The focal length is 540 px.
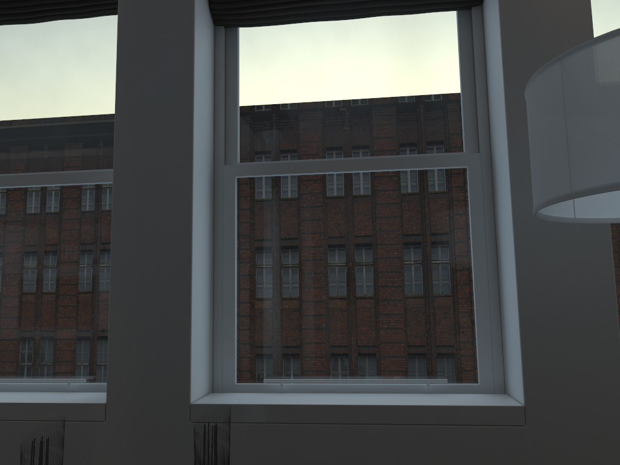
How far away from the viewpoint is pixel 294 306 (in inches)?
107

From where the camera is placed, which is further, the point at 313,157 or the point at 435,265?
the point at 313,157

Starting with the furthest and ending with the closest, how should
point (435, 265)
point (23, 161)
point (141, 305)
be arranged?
point (23, 161), point (435, 265), point (141, 305)

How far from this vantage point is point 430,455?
2.24 meters

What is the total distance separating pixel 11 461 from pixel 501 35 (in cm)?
296

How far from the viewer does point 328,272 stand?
107 inches

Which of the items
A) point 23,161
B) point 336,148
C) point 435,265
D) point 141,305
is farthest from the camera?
point 23,161

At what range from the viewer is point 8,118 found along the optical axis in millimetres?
3093

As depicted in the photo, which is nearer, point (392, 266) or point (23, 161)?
point (392, 266)

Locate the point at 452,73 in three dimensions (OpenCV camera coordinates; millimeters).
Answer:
(746, -832, 2811)

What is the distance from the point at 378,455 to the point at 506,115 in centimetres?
158

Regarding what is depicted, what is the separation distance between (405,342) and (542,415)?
26.8 inches

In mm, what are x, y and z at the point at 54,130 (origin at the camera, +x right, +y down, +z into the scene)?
(-1450, -579, 3050)

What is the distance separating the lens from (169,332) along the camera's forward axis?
2445 mm

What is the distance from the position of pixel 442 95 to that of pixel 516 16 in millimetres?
517

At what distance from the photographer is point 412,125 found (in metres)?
2.80

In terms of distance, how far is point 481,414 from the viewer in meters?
2.24

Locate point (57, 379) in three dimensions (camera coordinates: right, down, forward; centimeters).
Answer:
(-131, 76, 278)

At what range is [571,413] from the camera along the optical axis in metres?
2.20

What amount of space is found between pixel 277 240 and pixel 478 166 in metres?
1.09

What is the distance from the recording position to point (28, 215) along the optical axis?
2.96 m

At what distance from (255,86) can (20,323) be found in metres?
1.80

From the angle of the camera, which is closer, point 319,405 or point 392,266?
point 319,405
